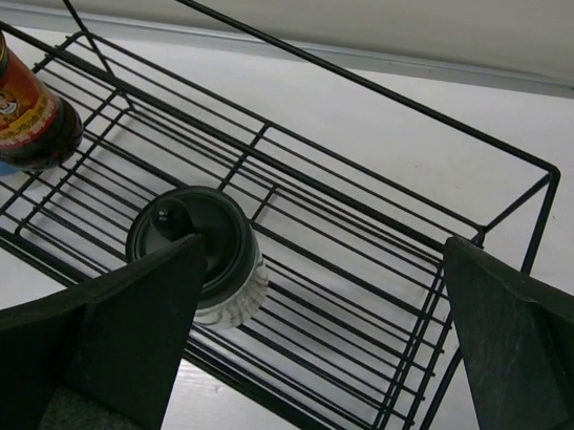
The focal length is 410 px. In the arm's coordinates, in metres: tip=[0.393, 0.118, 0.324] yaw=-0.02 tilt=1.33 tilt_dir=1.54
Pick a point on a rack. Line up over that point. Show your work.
Rack: pixel (344, 355)
Where the gripper would land: (319, 341)
Error right in the picture ≈ 0.025 m
Error up in the picture ≈ -0.011 m
Picture right, in the arm's axes = (cos(yaw), sin(yaw)) = (cos(-0.02), sin(-0.02)) = (1.000, -0.020)
Picture up, in the arm's axes = (-sin(yaw), cos(yaw)) = (0.020, 1.000)
Move = error right * picture right + error up * picture up = 0.025 * (1.000, -0.020) + (-0.011) * (0.020, 1.000) = (0.025, -0.011) m
Target = tip + move = (0.393, 0.118) + (0.025, -0.011) = (0.418, 0.107) m
Distance to move = sqrt(0.025^2 + (-0.011)^2) = 0.027 m
Lined up already (within 0.02 m)? 0.027 >= 0.02, so no
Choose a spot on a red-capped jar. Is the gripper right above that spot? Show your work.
Red-capped jar: pixel (37, 126)
Where the gripper would land: (319, 341)
Error right in the picture ≈ -0.207 m
Error up in the picture ≈ 0.123 m
Picture right, in the arm's axes = (cos(yaw), sin(yaw)) = (cos(-0.02), sin(-0.02)) = (1.000, -0.020)
Picture up, in the arm's axes = (-sin(yaw), cos(yaw)) = (0.020, 1.000)
Move = error right * picture right + error up * picture up = -0.207 * (1.000, -0.020) + 0.123 * (0.020, 1.000) = (-0.205, 0.127) m
Target = tip + move = (0.393, 0.118) + (-0.205, 0.127) = (0.188, 0.245) m
Distance to move = sqrt((-0.205)^2 + 0.127^2) = 0.241 m
Lined up (within 0.02 m)? 0.241 >= 0.02, so no
